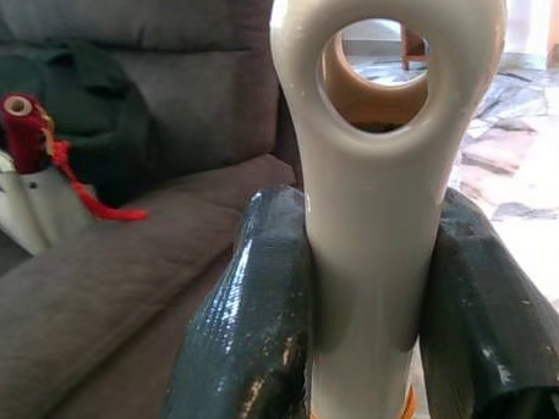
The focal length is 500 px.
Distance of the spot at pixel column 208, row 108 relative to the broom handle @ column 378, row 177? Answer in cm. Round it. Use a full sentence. The broom handle @ column 378, row 177 and the spot at pixel column 208, row 108 sit about 75 cm from each other.
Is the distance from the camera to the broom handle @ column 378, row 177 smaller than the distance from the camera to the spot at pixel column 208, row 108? Yes
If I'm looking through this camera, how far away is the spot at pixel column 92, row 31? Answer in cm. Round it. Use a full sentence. In camera coordinates, the spot at pixel column 92, row 31 has a depth of 87 cm.
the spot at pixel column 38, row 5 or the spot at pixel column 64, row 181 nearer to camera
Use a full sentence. Of the spot at pixel column 38, row 5 and the spot at pixel column 64, row 181, the lower depth value goes to the spot at pixel column 64, row 181.
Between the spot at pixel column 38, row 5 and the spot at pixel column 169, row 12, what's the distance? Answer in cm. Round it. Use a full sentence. Measured point to point, the spot at pixel column 38, row 5 and the spot at pixel column 169, row 12 are 30 cm apart.
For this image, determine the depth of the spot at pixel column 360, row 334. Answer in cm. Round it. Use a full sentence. Relative to the camera, the spot at pixel column 360, row 334 sits at a depth of 8 cm.
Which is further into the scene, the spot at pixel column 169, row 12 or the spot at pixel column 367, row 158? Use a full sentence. Between the spot at pixel column 169, row 12 and the spot at pixel column 367, row 158, the greater distance from the camera belongs to the spot at pixel column 169, row 12.
